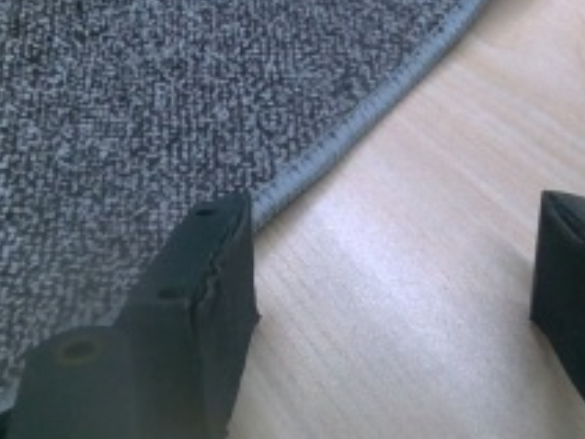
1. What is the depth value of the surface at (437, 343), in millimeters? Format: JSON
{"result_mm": 106}
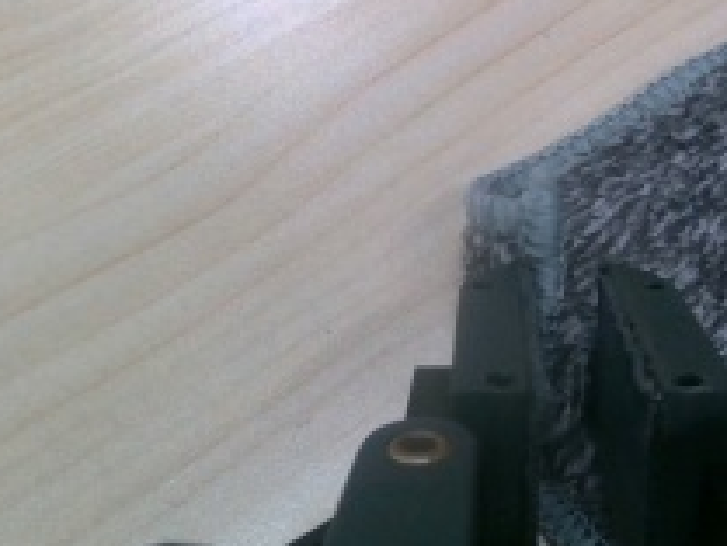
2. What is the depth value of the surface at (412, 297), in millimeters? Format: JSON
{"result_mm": 121}
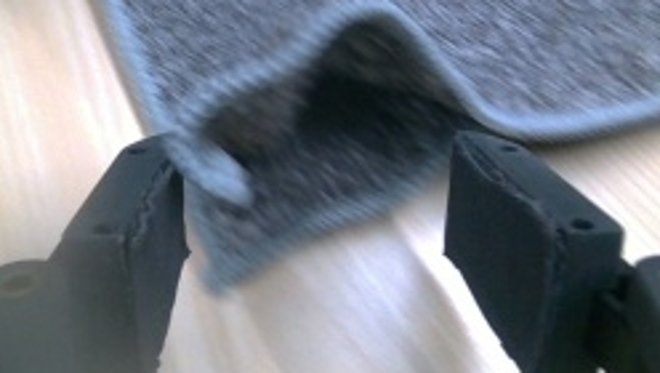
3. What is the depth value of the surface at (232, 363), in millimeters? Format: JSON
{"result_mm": 120}
